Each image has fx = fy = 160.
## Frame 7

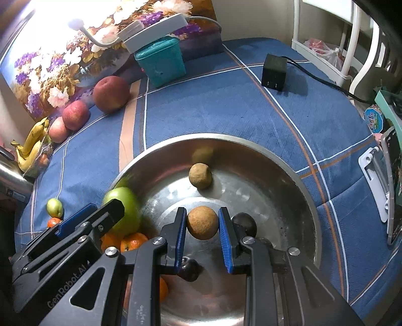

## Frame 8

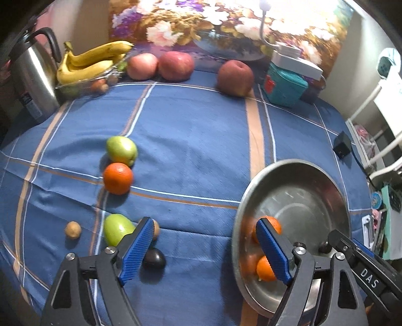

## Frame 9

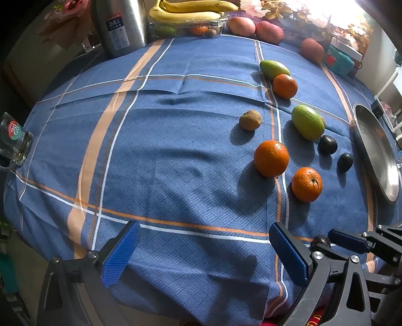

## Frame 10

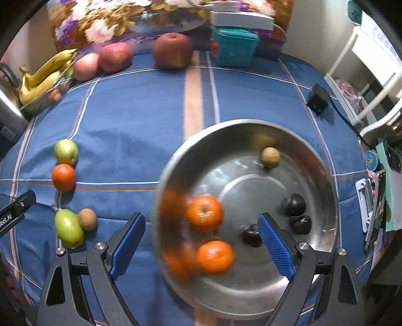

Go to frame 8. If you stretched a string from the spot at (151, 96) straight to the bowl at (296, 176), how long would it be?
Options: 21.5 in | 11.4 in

11.4 in

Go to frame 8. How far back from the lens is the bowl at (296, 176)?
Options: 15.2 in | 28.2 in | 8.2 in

8.2 in

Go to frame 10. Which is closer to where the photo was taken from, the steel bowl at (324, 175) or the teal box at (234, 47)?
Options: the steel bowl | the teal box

the steel bowl

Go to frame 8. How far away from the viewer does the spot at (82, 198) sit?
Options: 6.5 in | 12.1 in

6.5 in

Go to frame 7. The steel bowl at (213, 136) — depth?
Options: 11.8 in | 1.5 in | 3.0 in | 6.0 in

6.0 in

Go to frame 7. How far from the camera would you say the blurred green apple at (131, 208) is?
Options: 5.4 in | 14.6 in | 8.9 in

5.4 in

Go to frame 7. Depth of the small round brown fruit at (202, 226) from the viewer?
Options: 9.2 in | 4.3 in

4.3 in

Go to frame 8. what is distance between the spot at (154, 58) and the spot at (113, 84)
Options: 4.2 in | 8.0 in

4.2 in

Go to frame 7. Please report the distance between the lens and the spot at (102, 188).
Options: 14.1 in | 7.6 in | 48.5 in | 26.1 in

7.6 in

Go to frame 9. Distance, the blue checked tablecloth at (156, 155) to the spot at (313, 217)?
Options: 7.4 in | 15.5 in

7.4 in

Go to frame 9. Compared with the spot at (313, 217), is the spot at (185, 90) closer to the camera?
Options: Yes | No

No

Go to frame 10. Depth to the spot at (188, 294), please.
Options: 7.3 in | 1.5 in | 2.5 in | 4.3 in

4.3 in

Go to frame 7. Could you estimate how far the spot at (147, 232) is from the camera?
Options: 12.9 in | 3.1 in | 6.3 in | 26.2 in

6.3 in

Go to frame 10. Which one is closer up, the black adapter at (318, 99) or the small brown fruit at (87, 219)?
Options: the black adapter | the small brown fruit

the small brown fruit

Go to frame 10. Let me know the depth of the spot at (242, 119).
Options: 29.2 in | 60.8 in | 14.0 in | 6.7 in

6.7 in

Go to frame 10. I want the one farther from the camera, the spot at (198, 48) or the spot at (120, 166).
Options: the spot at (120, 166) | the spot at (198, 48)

the spot at (198, 48)

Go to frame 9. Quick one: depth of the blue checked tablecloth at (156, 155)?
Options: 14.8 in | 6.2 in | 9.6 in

6.2 in

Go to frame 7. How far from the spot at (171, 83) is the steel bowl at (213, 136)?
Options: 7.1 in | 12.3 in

7.1 in

